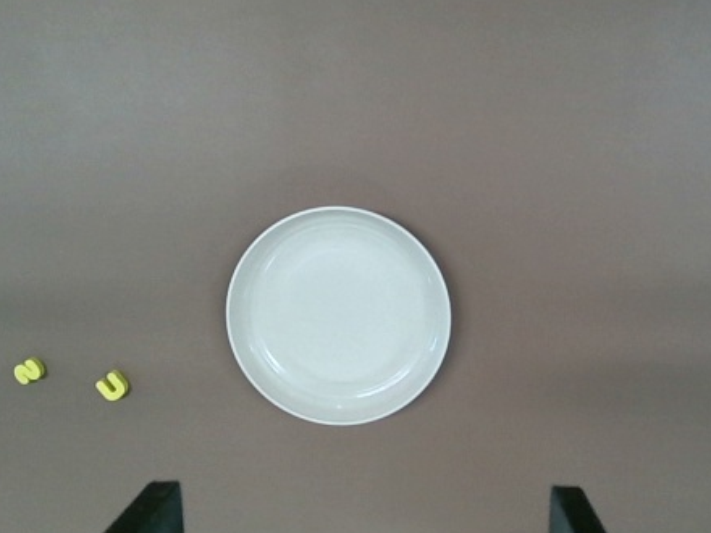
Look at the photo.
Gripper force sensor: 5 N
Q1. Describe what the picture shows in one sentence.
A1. A round white plate sits on a plain brownish-grey surface, with two small yellow letter-shaped pieces to its left and two dark gripper fingertips at the bottom edge.

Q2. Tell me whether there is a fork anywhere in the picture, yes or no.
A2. No, there isn't.

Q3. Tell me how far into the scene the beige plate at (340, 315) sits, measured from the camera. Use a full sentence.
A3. The z-distance from the camera to the beige plate at (340, 315) is 58 cm.

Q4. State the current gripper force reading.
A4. 5 N

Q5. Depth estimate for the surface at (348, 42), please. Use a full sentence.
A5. The photo places the surface at (348, 42) at a depth of 54 cm.

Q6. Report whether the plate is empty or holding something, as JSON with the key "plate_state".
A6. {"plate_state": "empty"}

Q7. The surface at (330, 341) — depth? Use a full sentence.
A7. Along the camera's viewing axis, the surface at (330, 341) is 58 cm out.

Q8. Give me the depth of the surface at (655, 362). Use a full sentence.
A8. The distance between the camera and the surface at (655, 362) comes out to 55 cm.

